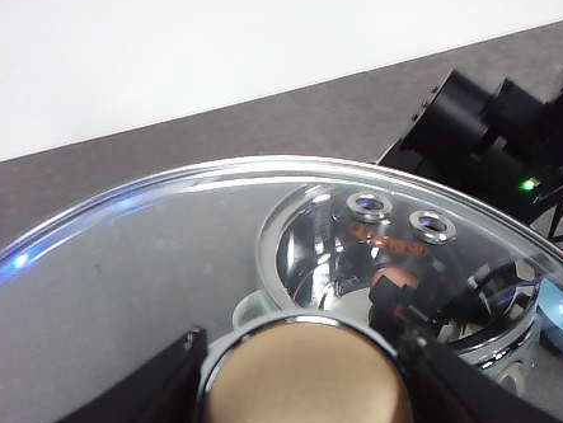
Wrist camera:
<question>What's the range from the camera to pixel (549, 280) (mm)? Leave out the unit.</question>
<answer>185</answer>
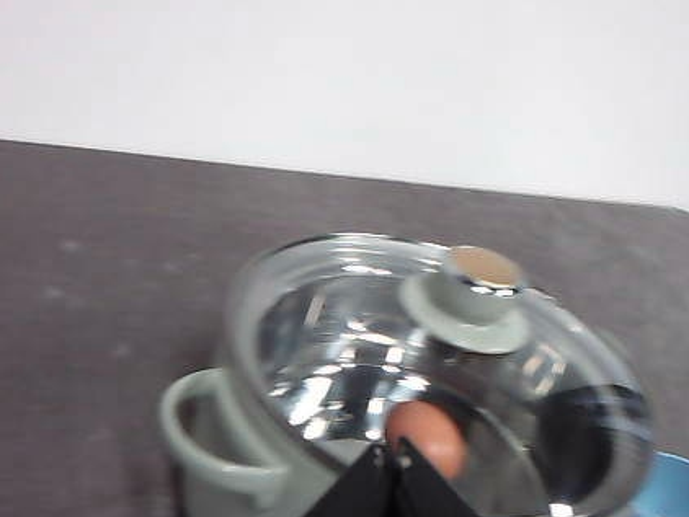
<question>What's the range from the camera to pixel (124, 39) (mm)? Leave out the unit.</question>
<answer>777</answer>
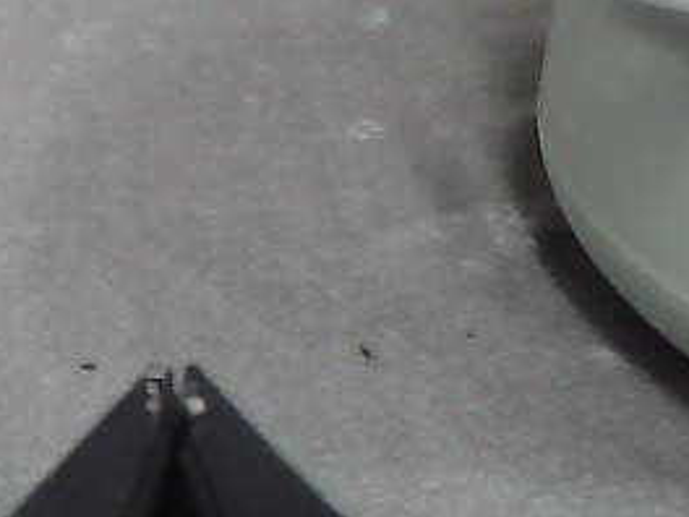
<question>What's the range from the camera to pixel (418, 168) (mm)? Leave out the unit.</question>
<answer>384</answer>
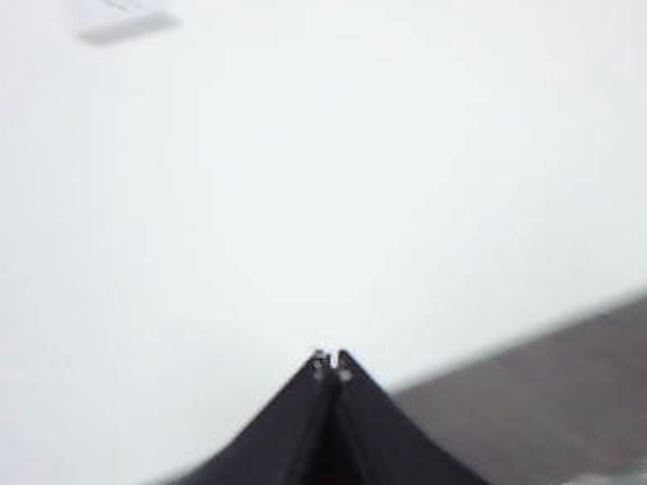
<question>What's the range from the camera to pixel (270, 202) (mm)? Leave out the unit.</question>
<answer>829</answer>
